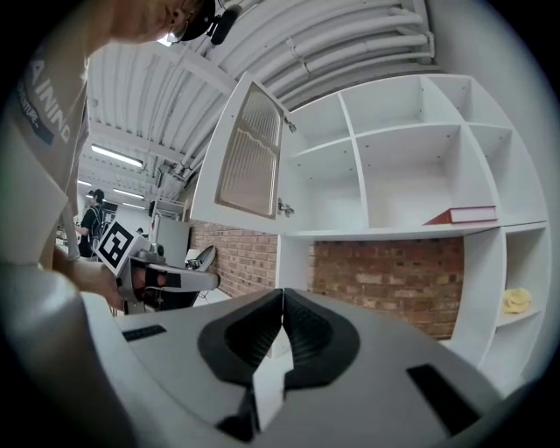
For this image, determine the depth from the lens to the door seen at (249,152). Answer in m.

0.376

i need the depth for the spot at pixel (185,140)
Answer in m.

1.808

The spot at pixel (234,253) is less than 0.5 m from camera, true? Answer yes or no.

no

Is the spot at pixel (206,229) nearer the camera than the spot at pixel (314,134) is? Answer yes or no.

no

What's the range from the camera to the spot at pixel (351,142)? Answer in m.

0.386

